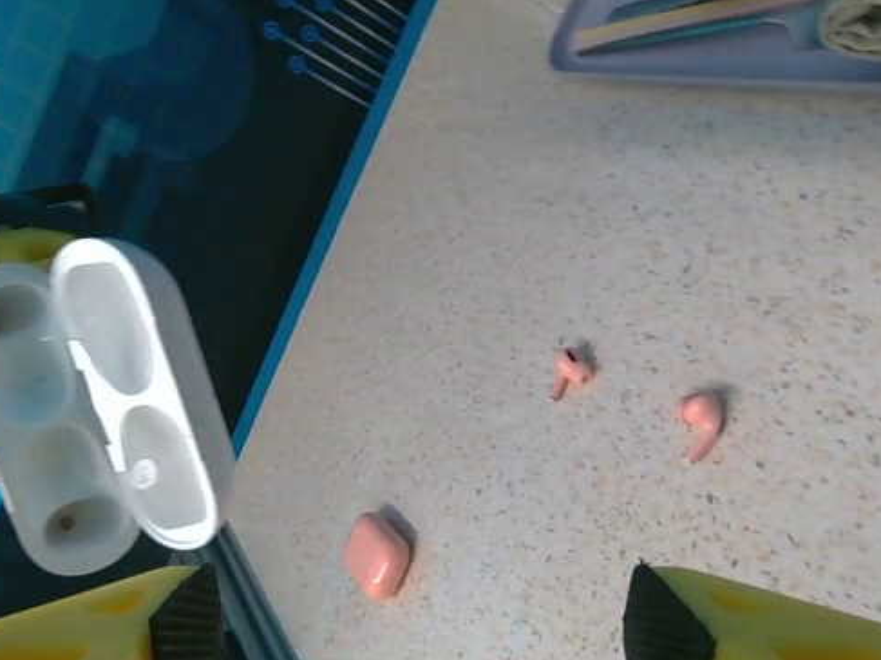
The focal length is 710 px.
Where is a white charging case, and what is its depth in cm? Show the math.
Location: (76, 362)
Opposite edges: (47, 274), (135, 537)
Span in pixels = sqrt((135 - 47)**2 + (537 - 274)**2) = 277 px
Real span ~ 5.2 cm
Depth = focal length * real span / span in pixels = 710 * 5.2 / 277 = 13.3 cm
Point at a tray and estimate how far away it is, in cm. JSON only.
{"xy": [760, 58], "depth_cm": 36.3}
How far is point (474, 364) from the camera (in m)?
0.479
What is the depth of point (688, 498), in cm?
31.7
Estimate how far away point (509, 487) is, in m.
0.413
